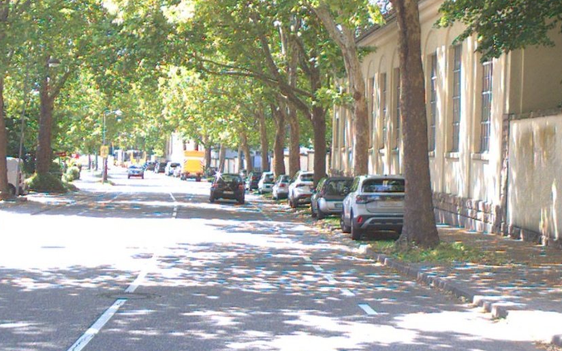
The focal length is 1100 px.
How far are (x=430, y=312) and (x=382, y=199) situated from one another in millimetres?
14592

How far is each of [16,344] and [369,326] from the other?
362 cm

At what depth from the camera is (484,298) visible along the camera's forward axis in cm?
1344

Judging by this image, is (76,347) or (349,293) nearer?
(76,347)

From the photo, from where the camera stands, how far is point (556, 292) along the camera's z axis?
13.9m

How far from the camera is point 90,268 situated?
17274 millimetres

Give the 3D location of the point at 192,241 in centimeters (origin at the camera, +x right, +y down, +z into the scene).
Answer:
(-199, 141, 2472)

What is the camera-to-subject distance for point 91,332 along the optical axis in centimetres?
1046

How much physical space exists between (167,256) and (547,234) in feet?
29.8

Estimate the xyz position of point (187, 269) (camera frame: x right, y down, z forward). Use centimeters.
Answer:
(-150, 144, 1771)

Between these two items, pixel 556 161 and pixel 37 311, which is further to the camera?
pixel 556 161

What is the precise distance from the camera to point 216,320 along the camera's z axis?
11.5 metres

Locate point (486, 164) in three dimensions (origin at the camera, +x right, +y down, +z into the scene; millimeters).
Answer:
(5698, -299, 30511)

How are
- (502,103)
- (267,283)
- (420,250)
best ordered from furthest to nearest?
(502,103)
(420,250)
(267,283)

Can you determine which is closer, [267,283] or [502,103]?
[267,283]

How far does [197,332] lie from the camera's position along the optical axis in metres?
10.7

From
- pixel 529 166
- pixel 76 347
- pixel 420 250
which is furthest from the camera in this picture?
pixel 529 166

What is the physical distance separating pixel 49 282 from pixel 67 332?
4716mm

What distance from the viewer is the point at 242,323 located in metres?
11.3

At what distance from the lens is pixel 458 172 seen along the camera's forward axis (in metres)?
33.8

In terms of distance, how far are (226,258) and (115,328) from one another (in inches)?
365

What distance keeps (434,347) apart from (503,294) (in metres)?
3.93

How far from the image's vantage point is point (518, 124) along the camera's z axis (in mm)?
26890
